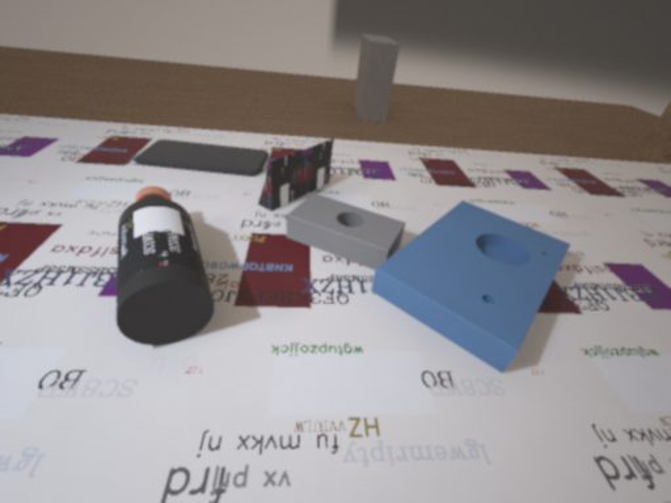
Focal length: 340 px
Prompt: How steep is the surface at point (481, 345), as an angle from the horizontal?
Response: Around 90°.

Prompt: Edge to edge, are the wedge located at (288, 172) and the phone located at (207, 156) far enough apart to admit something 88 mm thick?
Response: No.

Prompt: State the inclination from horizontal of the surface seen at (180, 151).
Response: Around 0°.

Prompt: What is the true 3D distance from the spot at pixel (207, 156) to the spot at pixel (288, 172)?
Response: Around 147 mm.

